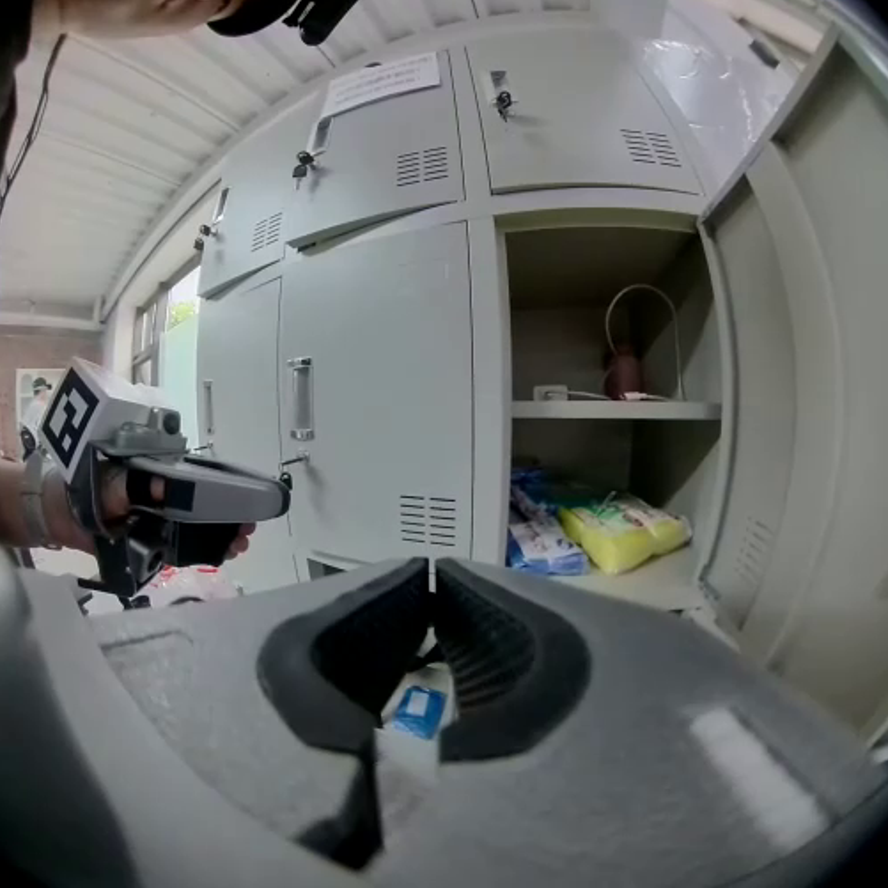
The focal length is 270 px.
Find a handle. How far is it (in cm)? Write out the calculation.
Pixel: (300, 366)
Edges: (299, 358), (302, 440)
Size in pixels = sqrt((302 - 299)^2 + (440 - 358)^2) = 82 px
True size ≈ 11.0 cm
Distance = focal length * true size / size in pixels = 270 * 11.0 / 82 = 36.2 cm
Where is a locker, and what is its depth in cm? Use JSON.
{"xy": [374, 337], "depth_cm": 30.6}
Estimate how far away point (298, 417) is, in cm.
34.3
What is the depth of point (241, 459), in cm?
42.7
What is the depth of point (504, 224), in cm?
25.9
